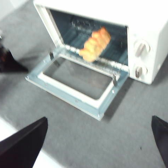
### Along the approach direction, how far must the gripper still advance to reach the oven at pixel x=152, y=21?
roughly 23.4 cm

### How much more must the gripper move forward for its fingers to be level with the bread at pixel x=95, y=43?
roughly 33.3 cm

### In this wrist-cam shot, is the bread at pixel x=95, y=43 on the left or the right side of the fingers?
left

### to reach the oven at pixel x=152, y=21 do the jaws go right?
yes

